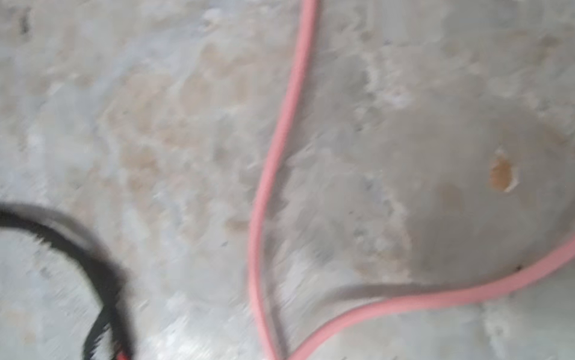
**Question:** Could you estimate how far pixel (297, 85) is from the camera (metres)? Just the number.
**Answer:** 0.131

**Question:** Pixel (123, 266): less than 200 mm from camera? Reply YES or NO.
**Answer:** YES

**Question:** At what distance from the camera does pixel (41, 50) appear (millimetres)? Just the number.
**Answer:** 159

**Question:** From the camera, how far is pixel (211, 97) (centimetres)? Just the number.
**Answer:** 14.0

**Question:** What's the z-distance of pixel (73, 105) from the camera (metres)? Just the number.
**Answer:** 0.157

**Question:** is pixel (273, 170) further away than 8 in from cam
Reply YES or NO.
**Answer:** NO

